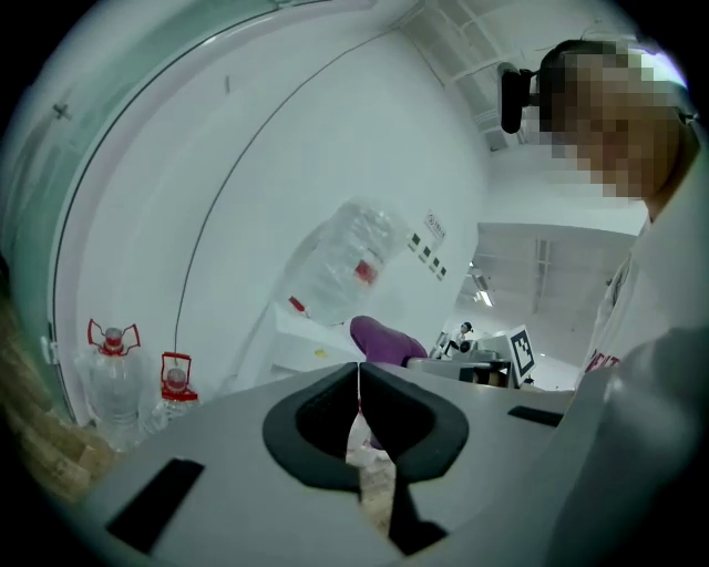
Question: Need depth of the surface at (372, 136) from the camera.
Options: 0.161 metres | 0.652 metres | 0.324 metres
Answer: 0.652 metres

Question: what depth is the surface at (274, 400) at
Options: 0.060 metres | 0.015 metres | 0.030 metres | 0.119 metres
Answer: 0.060 metres

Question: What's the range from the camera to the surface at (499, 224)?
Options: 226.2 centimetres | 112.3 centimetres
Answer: 112.3 centimetres

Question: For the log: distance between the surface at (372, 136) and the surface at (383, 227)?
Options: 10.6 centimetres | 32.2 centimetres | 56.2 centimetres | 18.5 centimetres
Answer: 56.2 centimetres

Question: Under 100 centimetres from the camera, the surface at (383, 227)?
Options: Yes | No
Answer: Yes

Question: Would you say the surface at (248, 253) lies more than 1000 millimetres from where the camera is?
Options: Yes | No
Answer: No

